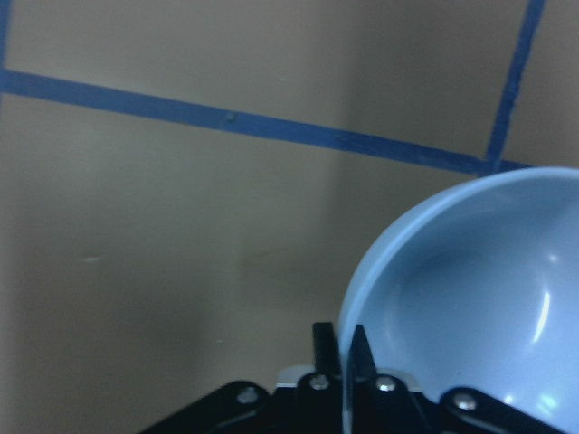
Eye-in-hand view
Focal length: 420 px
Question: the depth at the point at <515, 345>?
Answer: ~19.3 cm.

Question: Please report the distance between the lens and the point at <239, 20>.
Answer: ~18.5 cm.

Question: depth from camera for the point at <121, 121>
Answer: ~18.5 cm.

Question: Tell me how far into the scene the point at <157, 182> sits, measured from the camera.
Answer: ~19.3 cm.

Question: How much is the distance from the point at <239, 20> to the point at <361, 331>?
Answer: ~14.2 cm.

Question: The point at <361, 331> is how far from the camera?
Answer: ~15.5 cm.

